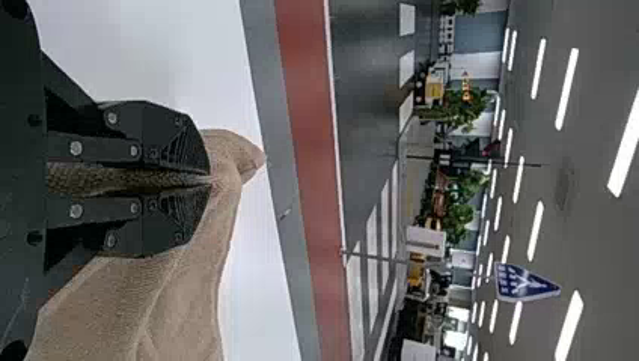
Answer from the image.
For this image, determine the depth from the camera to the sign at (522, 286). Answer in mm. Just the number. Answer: 2829
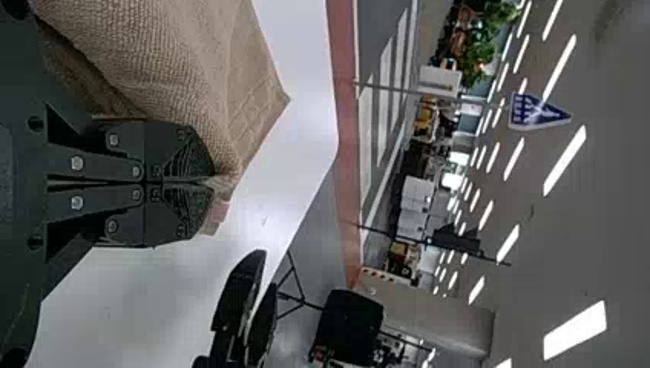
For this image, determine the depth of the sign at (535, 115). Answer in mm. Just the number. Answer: 2887
